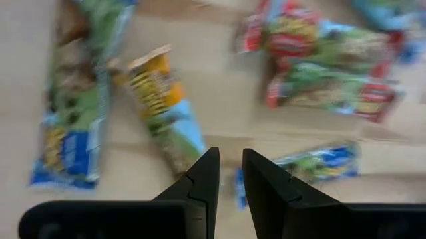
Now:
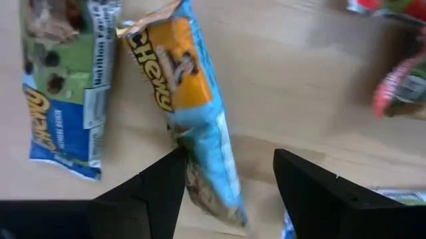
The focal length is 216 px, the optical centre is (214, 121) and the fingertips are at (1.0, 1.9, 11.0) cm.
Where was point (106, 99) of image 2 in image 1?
[103, 127]
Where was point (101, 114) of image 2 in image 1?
[100, 137]
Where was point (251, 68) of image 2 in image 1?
[197, 89]
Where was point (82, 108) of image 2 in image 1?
[88, 134]
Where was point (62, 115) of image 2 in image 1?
[76, 139]
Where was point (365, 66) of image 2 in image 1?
[259, 80]
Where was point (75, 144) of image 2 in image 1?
[82, 161]
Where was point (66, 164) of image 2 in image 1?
[65, 182]
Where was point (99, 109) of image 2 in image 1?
[100, 133]
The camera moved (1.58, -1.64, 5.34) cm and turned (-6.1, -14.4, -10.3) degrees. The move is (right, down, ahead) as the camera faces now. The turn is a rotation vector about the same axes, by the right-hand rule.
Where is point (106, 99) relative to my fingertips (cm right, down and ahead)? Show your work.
Match in image 1: (103, 127)
Lens distortion: small
Without the rotation = (103, 127) rotated by (6.1, 14.4, 10.3) degrees = (167, 91)
Parallax in x = 167 - 106 = 61 px
Pixels from centre = 167 - 214 = -47 px
Depth = (focal length × move right - pixels from centre × move ahead) / parallax = (216 × 1.58 - (-47) × 5.34) / 61 = (341.28 - (-250.98)) / 61 = 592.26 / 61 = 9.7 cm
Right of the camera = (x - centre x) × depth / focal length = (106 - 214) × 9.7 / 216 = -4.8 cm
Down from the camera = (y - centre y) × depth / focal length = (99 - 121) × 9.7 / 216 = -1.0 cm
Offset = (right, down, depth) - fingertips = (-4.8, -1.0, 9.7) - (1.0, 1.9, 11.0) = (-5.8, -2.9, -1.3) cm
Between the fingers? no
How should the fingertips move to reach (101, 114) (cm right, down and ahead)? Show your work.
Match in image 1: (100, 137)
Lens distortion: small
Without the rotation = (100, 137) rotated by (6.1, 14.4, 10.3) degrees = (163, 99)
Parallax in x = 163 - 101 = 62 px
Pixels from centre = 163 - 214 = -51 px
Depth = (focal length × move right - pixels from centre × move ahead) / parallax = (216 × 1.58 - (-51) × 5.34) / 62 = (341.28 - (-272.34)) / 62 = 613.62 / 62 = 9.9 cm
Right of the camera = (x - centre x) × depth / focal length = (101 - 214) × 9.9 / 216 = -5.2 cm
Down from the camera = (y - centre y) × depth / focal length = (114 - 121) × 9.9 / 216 = -0.3 cm
Offset = (right, down, depth) - fingertips = (-5.2, -0.3, 9.9) - (1.0, 1.9, 11.0) = (-6.2, -2.2, -1.1) cm
Between the fingers? no
